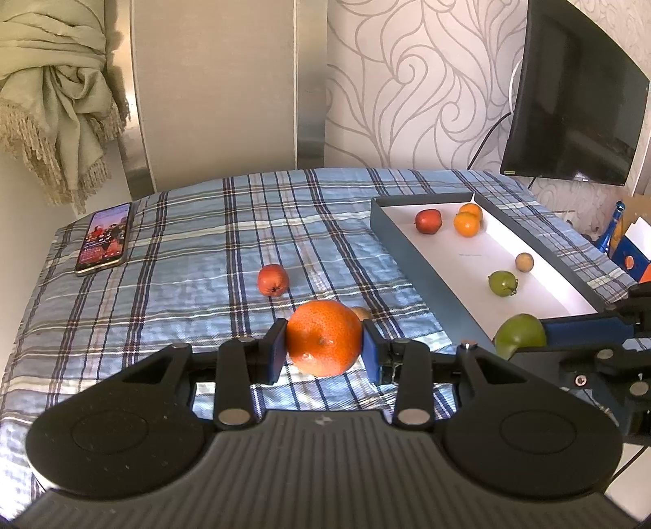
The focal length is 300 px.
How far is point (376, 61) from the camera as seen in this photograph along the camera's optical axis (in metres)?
0.517

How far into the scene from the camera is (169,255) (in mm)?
334

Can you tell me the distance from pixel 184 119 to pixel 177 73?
88 millimetres

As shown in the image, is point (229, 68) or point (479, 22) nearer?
point (229, 68)

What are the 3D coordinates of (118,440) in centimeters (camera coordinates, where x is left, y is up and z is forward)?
(4.2, -3.7, 4.2)

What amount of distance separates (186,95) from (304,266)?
0.381 m

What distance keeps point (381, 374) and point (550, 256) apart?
310 mm

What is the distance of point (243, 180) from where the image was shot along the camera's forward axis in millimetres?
441

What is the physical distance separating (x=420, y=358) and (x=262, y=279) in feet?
0.676

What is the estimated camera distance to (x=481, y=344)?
0.197m

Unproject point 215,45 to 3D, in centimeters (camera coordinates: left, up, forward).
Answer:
(18.5, 35.5, 39.9)

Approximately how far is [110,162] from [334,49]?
0.476 meters

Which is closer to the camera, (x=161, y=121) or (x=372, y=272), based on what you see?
(x=372, y=272)

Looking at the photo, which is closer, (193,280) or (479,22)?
(193,280)

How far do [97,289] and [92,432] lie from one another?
12.51 inches

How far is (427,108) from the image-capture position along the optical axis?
23.61 inches

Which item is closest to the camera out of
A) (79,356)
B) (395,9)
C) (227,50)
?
(79,356)

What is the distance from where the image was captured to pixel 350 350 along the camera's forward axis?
0.132m

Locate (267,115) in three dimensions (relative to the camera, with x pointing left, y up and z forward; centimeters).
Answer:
(10.1, 25.0, 49.8)

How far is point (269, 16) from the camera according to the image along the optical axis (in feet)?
1.273

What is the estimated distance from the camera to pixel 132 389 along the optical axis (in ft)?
0.197

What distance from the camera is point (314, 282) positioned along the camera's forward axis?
30.6cm

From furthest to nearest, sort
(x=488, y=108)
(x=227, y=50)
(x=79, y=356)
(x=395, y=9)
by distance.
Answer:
(x=488, y=108) → (x=395, y=9) → (x=227, y=50) → (x=79, y=356)
